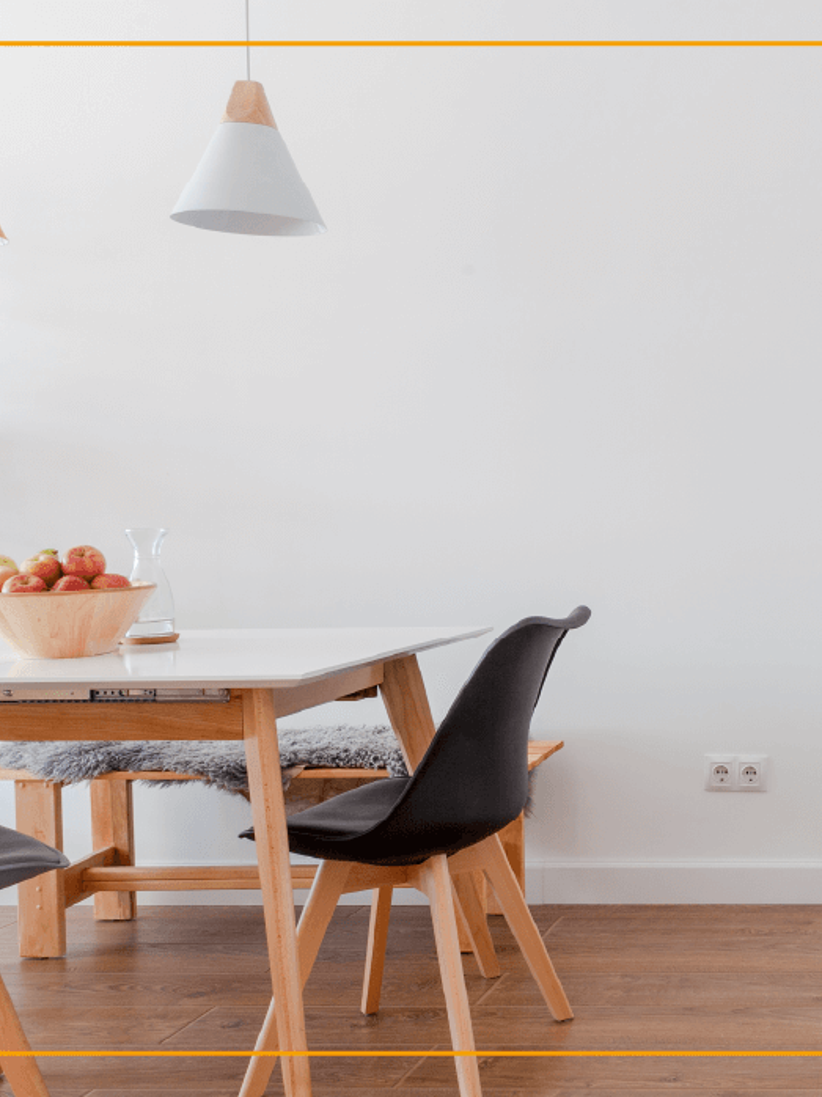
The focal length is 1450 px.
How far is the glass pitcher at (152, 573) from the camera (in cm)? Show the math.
Edges: (152, 528), (152, 643)
Actual span ≈ 18.9 cm
Span in the image = 643 − 528 = 115 px
Depth = focal length × actual span ÷ span in the image = 1450 × 18.9 ÷ 115 = 238.3 cm
